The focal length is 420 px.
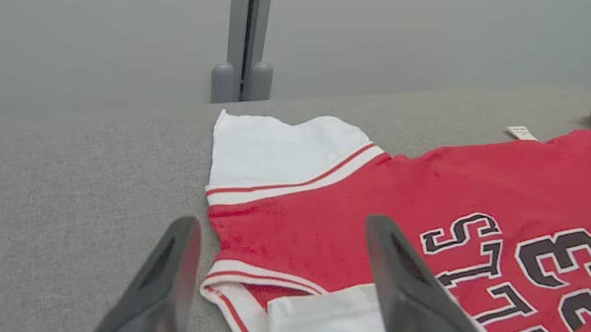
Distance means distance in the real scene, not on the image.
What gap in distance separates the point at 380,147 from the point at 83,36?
0.485 metres

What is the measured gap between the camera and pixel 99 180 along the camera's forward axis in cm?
30.9

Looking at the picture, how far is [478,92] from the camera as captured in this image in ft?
1.781

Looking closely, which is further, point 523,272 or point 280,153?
point 280,153

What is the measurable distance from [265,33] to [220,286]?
574 millimetres

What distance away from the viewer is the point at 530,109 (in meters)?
0.521

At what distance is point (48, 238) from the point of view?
261mm

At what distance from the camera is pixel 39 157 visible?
1.059 feet

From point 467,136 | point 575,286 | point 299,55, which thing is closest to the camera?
point 575,286

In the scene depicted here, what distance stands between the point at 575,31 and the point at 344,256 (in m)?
0.993

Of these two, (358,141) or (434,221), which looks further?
(358,141)

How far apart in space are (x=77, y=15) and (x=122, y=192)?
42.3 cm

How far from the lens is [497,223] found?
318 mm

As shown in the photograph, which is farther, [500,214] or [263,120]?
[263,120]

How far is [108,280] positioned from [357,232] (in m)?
0.164

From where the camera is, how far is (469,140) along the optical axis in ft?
1.411

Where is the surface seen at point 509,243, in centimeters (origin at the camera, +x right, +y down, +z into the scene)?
(15.9, 5.7, 30.7)

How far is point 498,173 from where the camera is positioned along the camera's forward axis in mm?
372

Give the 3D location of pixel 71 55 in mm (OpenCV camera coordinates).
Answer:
(-333, -165, 634)

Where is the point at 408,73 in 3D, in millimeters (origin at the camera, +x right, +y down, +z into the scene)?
(237, -192, 895)

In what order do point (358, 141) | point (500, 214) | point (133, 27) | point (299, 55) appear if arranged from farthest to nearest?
point (299, 55)
point (133, 27)
point (358, 141)
point (500, 214)

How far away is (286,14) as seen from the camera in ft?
2.377

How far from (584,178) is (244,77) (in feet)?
1.823
